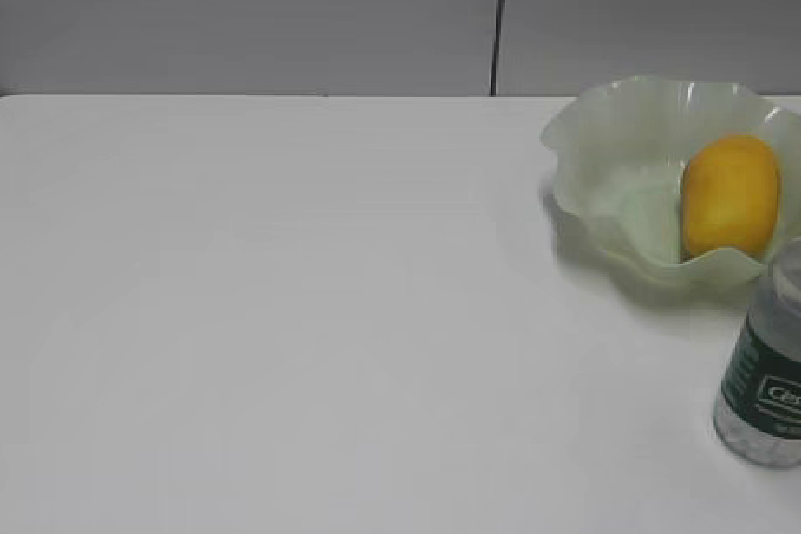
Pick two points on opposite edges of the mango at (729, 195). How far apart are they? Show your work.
Actual size ≈ 6.0 cm
Endpoints: (682, 195), (779, 195)
Size in the image = 779 − 682 = 97 px
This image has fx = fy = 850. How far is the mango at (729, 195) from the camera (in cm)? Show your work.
Depth = focal length × actual size / size in the image = 850 × 6.0 / 97 = 52.6 cm
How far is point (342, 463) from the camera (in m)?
0.43
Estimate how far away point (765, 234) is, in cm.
53.7
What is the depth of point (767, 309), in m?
0.40
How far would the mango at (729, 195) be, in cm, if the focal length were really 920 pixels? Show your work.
Depth = focal length × actual size / size in the image = 920 × 6.0 / 97 = 56.9 cm
